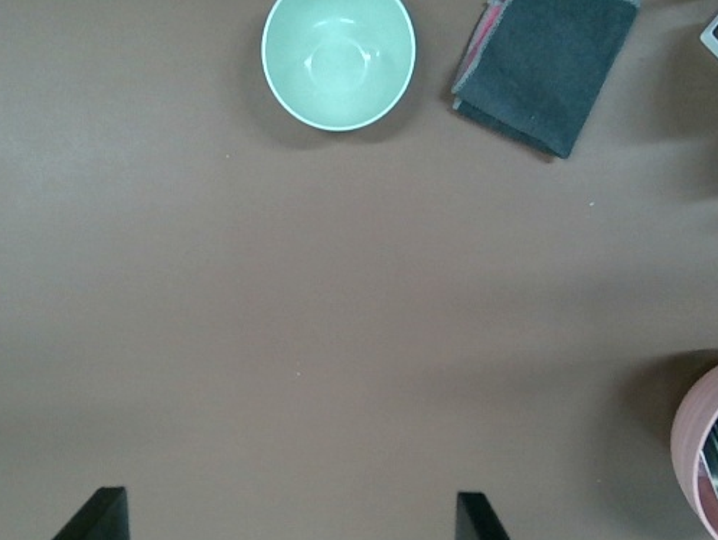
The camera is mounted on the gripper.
Find the depth of the point at (550, 137). Use a full sentence.
Along the camera's viewing axis, the point at (550, 137) is 49.1 centimeters out.

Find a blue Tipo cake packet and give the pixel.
I can't spot any blue Tipo cake packet.

Is a pink cup in the frame?
yes

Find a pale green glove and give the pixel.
This photo doesn't show any pale green glove.

